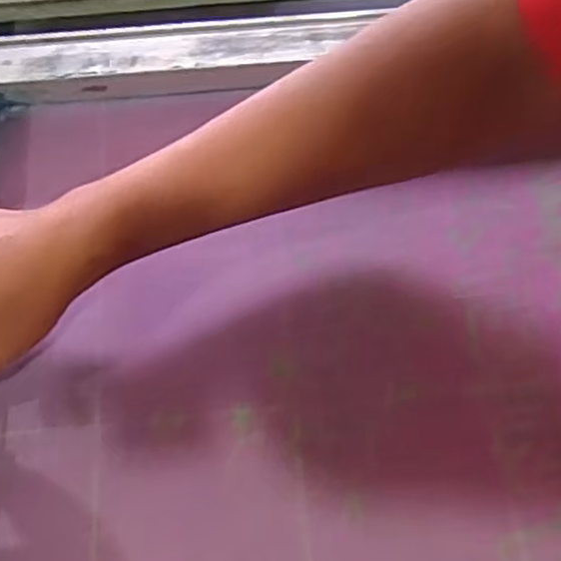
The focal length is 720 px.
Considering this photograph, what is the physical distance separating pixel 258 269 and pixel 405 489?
0.455ft

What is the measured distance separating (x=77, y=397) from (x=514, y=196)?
0.27 meters

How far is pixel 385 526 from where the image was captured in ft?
1.19

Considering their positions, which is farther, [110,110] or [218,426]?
[110,110]

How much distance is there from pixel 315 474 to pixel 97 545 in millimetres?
110

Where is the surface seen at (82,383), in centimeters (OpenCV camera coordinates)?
(-10.3, 5.2, 38.5)

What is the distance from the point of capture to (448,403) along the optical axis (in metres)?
0.38

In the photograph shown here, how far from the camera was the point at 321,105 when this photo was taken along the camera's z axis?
33.0cm

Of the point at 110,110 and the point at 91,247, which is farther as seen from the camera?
the point at 110,110

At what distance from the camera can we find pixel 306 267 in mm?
406

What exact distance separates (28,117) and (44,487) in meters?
0.22

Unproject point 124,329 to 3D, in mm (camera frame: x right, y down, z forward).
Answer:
(-84, 25, 396)

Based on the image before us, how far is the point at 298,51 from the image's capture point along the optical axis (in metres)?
0.42

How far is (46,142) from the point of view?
44.0 cm

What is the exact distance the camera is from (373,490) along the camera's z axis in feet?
1.20

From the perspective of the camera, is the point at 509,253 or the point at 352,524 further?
the point at 509,253

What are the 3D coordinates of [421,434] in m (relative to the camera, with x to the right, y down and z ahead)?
(0.072, 0.077, 0.372)

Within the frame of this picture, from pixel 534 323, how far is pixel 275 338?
0.462 feet

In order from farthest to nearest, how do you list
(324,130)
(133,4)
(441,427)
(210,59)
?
(133,4) > (210,59) > (441,427) > (324,130)

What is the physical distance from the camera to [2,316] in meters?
0.33

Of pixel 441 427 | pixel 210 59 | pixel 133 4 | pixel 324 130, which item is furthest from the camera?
pixel 133 4

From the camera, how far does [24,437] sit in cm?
37.7

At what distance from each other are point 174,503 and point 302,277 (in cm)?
13.3
